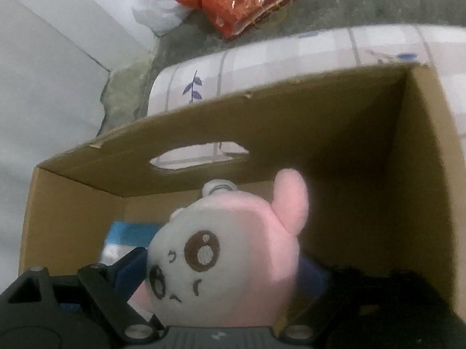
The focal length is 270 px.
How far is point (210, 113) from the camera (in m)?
0.136
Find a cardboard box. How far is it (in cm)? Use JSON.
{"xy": [365, 159], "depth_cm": 16.4}
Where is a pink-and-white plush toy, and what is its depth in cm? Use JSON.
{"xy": [222, 265], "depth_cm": 9.9}
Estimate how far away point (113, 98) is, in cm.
110.1
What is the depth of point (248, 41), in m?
0.844
